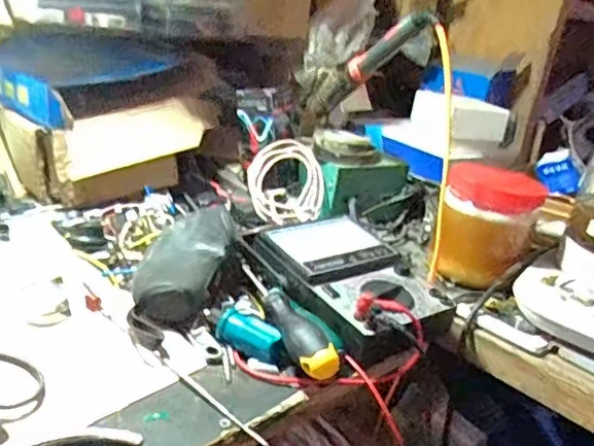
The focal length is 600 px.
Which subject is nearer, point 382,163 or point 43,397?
point 43,397

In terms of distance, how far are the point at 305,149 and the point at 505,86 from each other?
49.8cm

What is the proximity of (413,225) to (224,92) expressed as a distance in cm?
28.4

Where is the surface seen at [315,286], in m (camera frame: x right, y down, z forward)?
(0.016, 0.054, 0.505)

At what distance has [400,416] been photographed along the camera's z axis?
0.613 metres

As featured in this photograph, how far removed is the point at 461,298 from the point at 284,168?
266 millimetres

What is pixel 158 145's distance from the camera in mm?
669

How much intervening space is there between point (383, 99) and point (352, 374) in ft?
2.226

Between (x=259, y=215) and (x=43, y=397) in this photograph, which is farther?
(x=259, y=215)

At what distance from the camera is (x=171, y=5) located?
61.9 centimetres

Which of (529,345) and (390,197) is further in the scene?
(390,197)

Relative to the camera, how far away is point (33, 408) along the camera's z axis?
1.304ft

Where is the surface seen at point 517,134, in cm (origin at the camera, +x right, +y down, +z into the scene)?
(37.7, -15.1, 103.3)

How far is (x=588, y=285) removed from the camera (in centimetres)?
53.2

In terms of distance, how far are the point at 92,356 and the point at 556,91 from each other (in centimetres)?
128.7

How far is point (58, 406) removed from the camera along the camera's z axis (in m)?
0.402

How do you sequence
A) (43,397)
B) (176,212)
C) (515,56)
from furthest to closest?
1. (515,56)
2. (176,212)
3. (43,397)

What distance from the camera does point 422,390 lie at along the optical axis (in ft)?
1.984

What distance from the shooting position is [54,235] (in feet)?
1.822

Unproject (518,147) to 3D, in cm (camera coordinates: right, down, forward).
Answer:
(38.3, -13.0, 104.5)

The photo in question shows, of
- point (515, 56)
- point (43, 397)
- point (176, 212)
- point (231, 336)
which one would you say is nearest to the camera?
point (43, 397)

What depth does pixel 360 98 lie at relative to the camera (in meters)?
0.850

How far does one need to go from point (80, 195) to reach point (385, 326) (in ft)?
1.204
